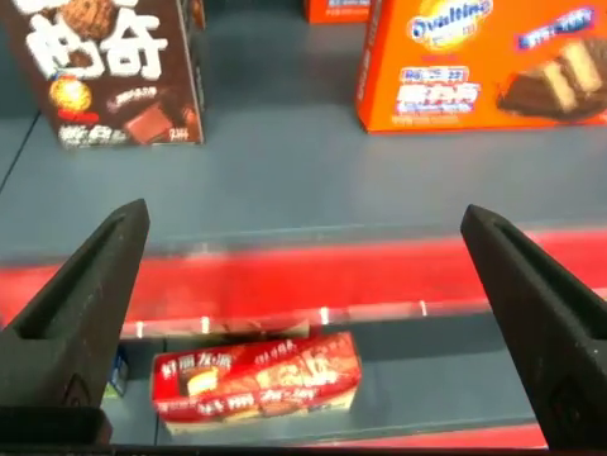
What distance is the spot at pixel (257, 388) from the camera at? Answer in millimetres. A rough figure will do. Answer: In this image, the depth of the spot at pixel (257, 388) is roughly 460 millimeters.
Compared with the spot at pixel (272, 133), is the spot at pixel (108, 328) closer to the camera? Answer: yep
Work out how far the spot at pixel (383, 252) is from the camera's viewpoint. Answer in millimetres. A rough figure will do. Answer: The spot at pixel (383, 252) lies at roughly 213 millimeters from the camera.
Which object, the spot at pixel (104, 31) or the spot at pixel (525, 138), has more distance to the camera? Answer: Depth comparison of the spot at pixel (104, 31) and the spot at pixel (525, 138): the farther is the spot at pixel (525, 138).
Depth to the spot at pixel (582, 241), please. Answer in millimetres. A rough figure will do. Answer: Looking through the camera, the spot at pixel (582, 241) is about 224 millimeters away.
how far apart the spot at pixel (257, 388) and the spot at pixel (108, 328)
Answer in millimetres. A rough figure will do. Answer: The distance from the spot at pixel (257, 388) to the spot at pixel (108, 328) is 400 millimeters.
